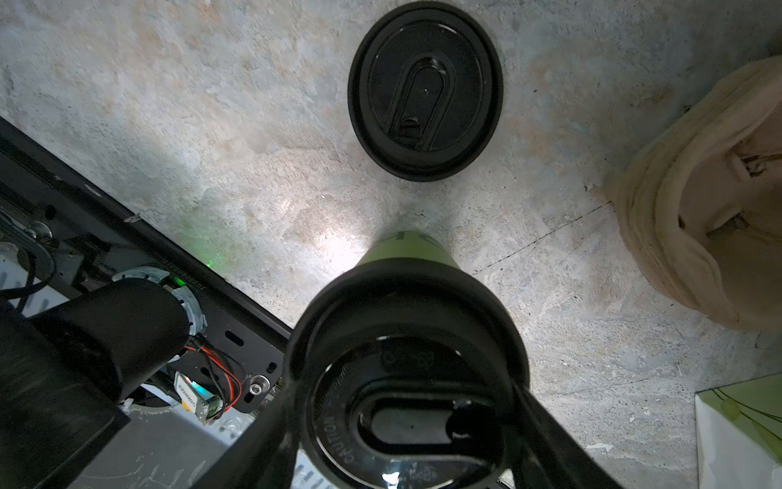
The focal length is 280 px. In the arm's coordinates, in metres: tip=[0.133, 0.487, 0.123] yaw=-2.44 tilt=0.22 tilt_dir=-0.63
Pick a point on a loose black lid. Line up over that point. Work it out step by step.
Loose black lid: at (424, 90)
Spot straight below the gripper: (399, 397)
Offset right in the picture ≈ 0.009 m
Offset up in the picture ≈ 0.109 m
Picture right, in the arm's axes = (cos(yaw), sin(yaw)) = (cos(-2.44), sin(-2.44)) = (-0.764, -0.645)
Picture up, in the arm's axes = (-sin(yaw), cos(yaw)) = (0.645, -0.764)
Move = offset right * picture right + offset up * picture up = 0.009 * (-0.764, -0.645) + 0.109 * (0.645, -0.764) = (0.063, -0.089) m
Goal = tip + move = (0.133, 0.487) + (0.063, -0.089) = (0.196, 0.398) m
Length of the move = sqrt(0.063^2 + (-0.089)^2) = 0.109 m
Lined up to begin with (within 0.02 m)? 0.109 >= 0.02, so no
